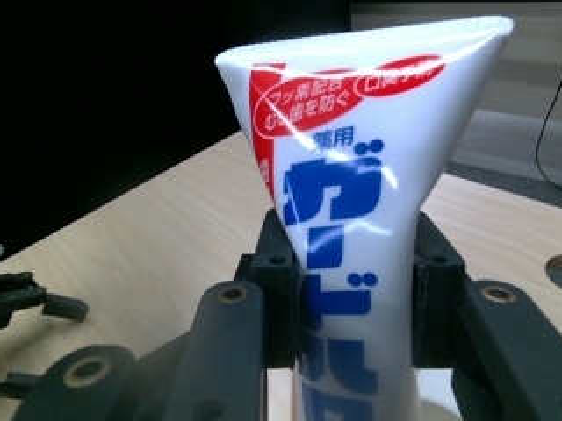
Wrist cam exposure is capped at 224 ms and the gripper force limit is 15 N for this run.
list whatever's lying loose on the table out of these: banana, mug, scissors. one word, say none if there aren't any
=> None
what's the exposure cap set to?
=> The exposure cap is 224 ms.
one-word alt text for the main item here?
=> Toothpaste
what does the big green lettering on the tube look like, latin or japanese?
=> Japanese, but it's blue, not green
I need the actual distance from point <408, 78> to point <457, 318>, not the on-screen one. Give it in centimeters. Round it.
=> around 5 cm
